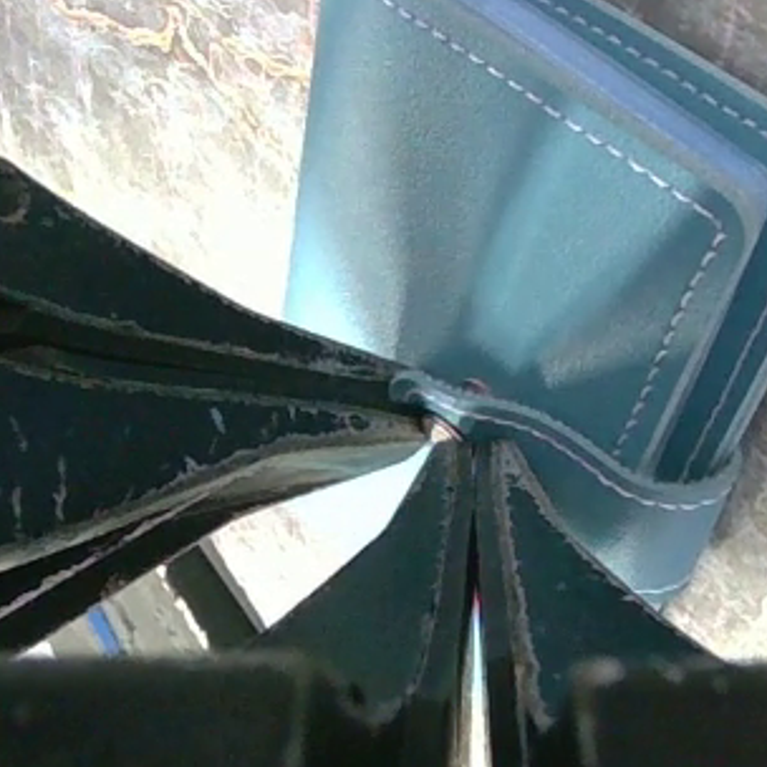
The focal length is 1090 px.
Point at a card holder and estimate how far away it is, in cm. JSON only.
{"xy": [568, 228], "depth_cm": 13.2}
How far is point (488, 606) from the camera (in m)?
0.09
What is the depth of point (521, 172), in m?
0.14
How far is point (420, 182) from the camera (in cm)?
14.6
